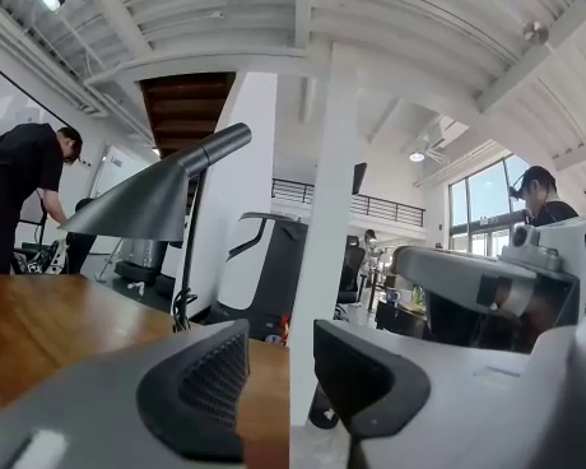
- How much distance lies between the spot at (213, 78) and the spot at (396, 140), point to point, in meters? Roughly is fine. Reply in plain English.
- The spot at (213, 78) and the spot at (396, 140) are 6.5m apart.
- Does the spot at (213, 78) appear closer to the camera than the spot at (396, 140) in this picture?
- Yes.
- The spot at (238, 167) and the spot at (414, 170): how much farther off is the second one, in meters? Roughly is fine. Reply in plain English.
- The range offset of the spot at (414, 170) beyond the spot at (238, 167) is 4.9m.
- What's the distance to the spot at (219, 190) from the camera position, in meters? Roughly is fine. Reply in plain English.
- The estimated depth of the spot at (219, 190) from the camera is 1.5m.
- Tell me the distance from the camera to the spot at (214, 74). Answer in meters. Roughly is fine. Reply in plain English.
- Looking through the camera, the spot at (214, 74) is about 1.7m away.
